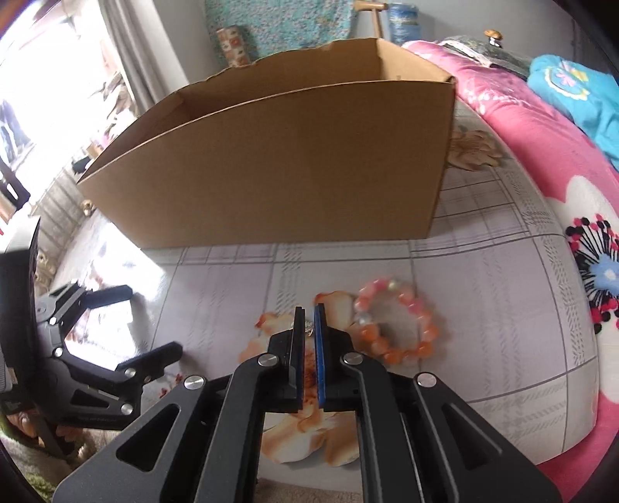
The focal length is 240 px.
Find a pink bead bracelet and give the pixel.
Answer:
(398, 321)

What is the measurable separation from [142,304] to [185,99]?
0.294 metres

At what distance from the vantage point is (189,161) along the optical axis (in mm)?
117

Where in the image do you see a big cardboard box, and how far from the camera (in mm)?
(270, 154), 111 mm

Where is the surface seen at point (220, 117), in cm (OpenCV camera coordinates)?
(-4.1, -6.4, 9.2)

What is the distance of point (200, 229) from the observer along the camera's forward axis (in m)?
0.179

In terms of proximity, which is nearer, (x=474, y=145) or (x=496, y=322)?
(x=496, y=322)

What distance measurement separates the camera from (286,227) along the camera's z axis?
16.5 centimetres

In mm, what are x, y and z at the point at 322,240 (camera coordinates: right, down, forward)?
(10, -11, 174)

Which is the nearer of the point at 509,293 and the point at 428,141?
the point at 428,141

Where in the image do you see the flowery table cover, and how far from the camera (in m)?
(483, 309), 0.118 m

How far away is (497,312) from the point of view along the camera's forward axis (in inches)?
4.43

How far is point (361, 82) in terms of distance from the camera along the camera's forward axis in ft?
0.245

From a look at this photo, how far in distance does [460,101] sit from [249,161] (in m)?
0.354

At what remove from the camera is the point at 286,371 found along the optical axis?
7.6cm

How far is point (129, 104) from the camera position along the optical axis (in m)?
1.155

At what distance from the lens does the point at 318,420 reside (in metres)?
0.111

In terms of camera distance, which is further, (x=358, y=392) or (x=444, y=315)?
(x=444, y=315)

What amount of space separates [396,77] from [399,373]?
235 mm

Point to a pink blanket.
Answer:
(542, 154)

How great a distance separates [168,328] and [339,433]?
15.2cm
